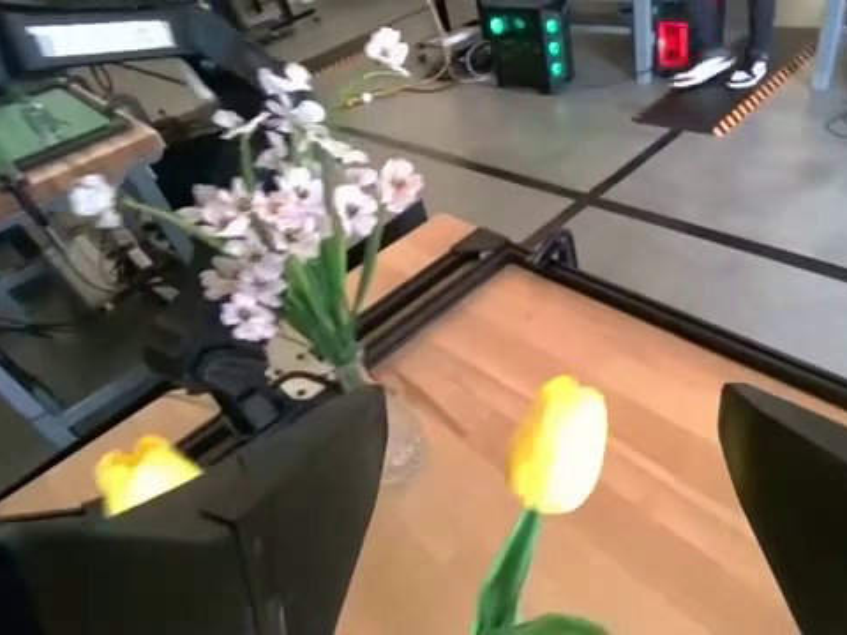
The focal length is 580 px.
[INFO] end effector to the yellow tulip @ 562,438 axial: 0.073m
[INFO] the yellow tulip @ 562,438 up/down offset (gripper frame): 0.053m down
